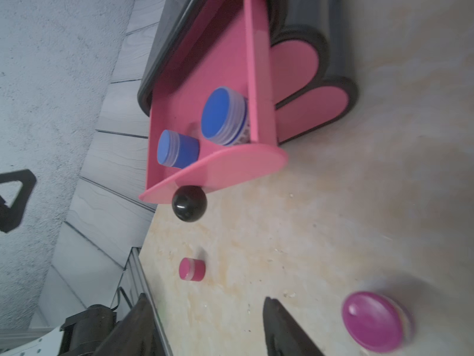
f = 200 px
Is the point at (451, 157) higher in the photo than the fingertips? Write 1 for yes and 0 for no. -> 1.
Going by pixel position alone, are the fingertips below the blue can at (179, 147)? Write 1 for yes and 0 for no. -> 1.
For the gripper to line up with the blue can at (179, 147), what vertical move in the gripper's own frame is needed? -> Up by 39 millimetres.
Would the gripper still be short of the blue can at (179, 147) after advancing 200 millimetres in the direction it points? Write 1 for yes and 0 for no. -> 0
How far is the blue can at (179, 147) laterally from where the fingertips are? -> Left by 27 millimetres.
